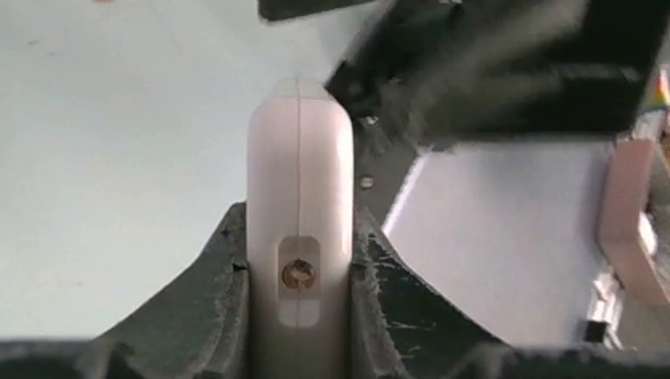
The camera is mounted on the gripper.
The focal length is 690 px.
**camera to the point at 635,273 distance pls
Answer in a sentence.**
That's 93.5cm.

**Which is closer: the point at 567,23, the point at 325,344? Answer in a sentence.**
I'd say the point at 325,344.

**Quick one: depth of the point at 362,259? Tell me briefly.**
Looks like 10.8cm.

